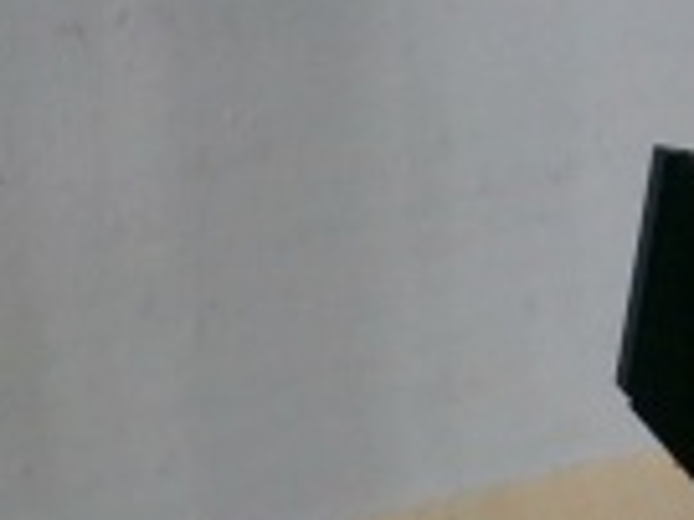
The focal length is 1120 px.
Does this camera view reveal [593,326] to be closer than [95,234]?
No

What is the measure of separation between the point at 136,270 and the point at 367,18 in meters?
0.07

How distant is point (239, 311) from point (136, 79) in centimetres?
5.4

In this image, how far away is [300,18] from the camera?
23.1cm

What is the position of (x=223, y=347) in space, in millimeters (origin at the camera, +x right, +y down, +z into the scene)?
(-26, 18, 238)

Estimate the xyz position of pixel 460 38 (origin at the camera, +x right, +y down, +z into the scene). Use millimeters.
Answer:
(23, -47, 247)

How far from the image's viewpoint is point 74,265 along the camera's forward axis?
22.1 centimetres

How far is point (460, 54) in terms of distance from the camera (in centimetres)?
24.7

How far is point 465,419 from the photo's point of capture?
0.27m

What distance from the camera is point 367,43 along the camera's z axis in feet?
0.78

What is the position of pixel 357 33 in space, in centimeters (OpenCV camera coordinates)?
(0.2, -4.7, 23.7)

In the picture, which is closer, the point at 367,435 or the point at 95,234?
the point at 95,234

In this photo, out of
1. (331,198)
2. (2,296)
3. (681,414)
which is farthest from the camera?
(331,198)

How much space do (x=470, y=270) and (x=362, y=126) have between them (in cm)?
4.1

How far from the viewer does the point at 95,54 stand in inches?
8.45

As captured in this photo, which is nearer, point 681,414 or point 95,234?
point 681,414

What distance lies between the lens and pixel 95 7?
0.21 metres

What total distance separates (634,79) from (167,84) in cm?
10.7

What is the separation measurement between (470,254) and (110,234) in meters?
0.08

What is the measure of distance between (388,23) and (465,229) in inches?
1.91

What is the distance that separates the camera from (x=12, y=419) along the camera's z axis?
0.22 m

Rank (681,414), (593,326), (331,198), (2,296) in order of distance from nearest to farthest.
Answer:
1. (681,414)
2. (2,296)
3. (331,198)
4. (593,326)

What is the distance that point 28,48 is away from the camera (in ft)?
0.69
